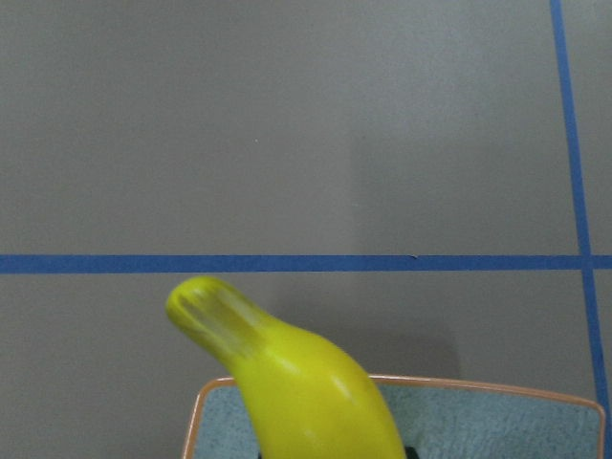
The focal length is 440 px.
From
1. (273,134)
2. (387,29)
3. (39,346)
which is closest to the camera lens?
(39,346)

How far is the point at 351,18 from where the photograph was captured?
0.990 ft

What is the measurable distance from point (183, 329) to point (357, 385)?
64 millimetres

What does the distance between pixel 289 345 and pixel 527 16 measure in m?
0.327

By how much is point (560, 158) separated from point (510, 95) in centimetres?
6.0

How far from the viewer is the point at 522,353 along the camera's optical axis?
0.973 feet

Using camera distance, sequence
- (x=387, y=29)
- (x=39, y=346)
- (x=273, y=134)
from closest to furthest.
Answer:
(x=39, y=346) < (x=273, y=134) < (x=387, y=29)

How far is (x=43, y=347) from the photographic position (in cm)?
23.3

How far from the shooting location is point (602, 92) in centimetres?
34.4

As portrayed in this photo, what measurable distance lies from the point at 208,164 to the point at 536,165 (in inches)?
9.11

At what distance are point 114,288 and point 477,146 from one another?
0.252 metres

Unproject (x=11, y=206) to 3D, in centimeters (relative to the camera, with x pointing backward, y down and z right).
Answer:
(-23.8, -1.4, -15.9)

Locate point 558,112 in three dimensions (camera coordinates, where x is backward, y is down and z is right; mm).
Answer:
(-331, -89, 189)

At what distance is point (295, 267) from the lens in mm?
269

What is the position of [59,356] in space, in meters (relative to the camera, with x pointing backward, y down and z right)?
(-0.234, 0.066, -0.130)

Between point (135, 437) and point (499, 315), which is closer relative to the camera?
point (135, 437)

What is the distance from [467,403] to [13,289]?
242 millimetres

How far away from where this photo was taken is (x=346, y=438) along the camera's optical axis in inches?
5.24

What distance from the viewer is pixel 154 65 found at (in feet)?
0.874

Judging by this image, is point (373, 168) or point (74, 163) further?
point (373, 168)

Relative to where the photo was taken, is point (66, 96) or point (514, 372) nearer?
point (66, 96)

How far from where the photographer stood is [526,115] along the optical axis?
12.76 inches

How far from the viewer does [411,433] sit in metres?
0.223
